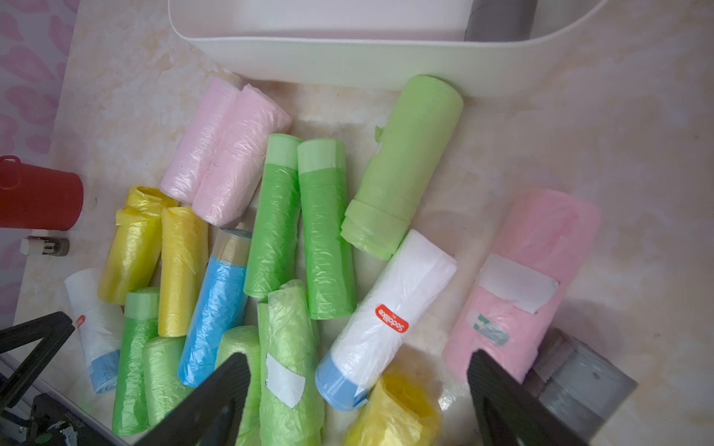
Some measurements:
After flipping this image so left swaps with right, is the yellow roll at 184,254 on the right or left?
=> right
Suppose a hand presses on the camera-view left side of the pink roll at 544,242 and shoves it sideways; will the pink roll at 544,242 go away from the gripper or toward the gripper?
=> away from the gripper
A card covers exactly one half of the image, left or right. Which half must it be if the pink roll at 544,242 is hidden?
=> right
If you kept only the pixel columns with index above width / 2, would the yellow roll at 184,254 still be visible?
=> no
